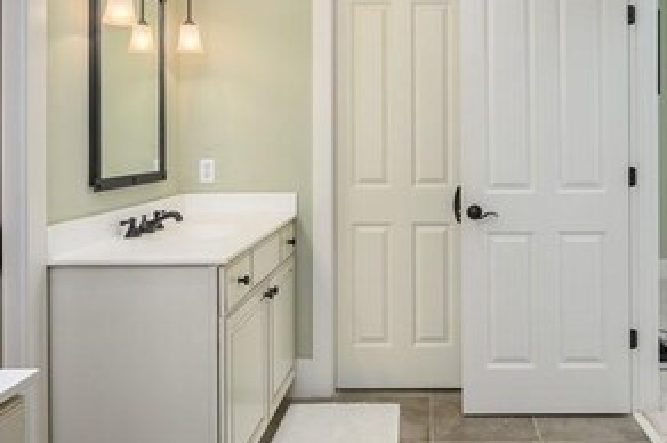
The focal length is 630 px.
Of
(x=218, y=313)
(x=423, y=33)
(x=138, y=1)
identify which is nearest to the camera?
(x=218, y=313)

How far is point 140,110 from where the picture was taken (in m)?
2.72

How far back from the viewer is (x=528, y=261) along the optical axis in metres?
2.82

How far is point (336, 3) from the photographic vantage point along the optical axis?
3.09 m

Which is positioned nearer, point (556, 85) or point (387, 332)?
point (556, 85)

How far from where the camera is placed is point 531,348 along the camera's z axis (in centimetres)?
287

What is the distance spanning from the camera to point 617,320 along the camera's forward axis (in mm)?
2785

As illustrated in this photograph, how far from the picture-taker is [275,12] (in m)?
3.07

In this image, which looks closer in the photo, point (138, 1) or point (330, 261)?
point (138, 1)

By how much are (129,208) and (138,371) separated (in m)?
0.76

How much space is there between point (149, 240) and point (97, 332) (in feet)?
1.34

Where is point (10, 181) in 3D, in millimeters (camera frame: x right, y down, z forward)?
(-945, -137, 2030)

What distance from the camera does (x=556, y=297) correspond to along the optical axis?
282 centimetres

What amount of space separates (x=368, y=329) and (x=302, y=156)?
944 mm

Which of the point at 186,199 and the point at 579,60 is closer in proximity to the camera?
the point at 579,60

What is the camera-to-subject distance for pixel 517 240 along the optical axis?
2819 mm

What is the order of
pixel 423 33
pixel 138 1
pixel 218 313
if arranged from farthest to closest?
1. pixel 423 33
2. pixel 138 1
3. pixel 218 313

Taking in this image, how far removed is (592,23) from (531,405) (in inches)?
69.0

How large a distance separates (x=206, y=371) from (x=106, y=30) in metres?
1.28

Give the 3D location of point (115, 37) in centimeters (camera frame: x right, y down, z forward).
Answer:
(-82, -72, 247)

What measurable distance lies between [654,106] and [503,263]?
1.00 meters

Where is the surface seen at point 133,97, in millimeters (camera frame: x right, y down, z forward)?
(-796, -522, 2654)

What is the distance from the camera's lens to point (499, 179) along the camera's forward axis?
280cm
